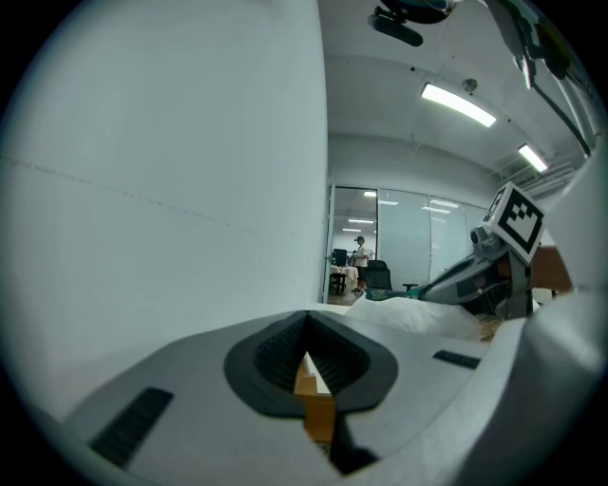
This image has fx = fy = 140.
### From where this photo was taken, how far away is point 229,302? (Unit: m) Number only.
0.098

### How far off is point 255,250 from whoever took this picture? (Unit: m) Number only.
0.139

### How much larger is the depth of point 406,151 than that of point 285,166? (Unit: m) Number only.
1.768

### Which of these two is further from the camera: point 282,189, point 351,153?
point 351,153

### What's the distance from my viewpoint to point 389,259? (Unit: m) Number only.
2.041

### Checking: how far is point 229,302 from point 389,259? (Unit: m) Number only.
2.390

